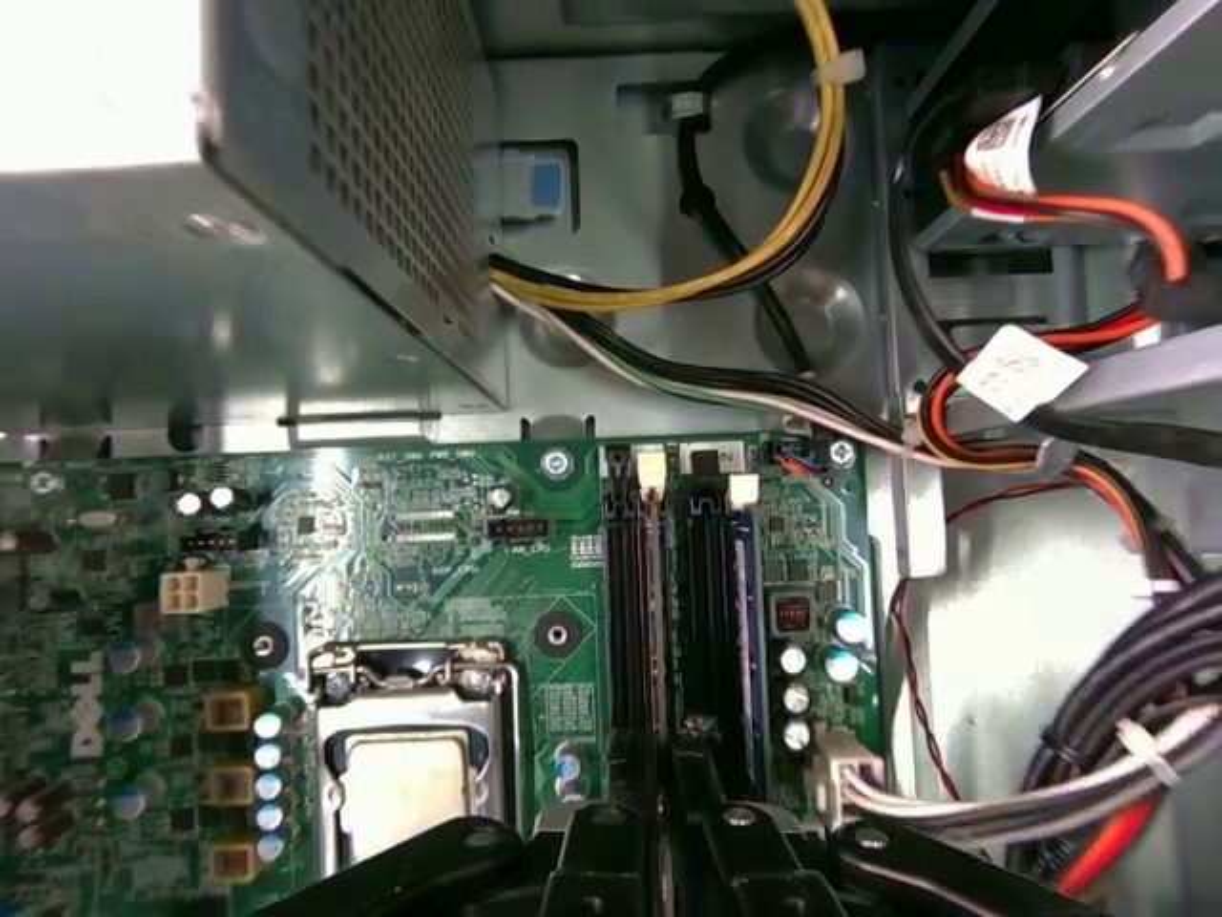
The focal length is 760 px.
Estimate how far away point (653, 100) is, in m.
0.21
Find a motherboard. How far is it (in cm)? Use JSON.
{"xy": [277, 663], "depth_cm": 19.2}
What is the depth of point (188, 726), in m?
0.19
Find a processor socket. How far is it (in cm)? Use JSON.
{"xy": [417, 721], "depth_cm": 18.7}
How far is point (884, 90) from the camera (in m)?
0.20
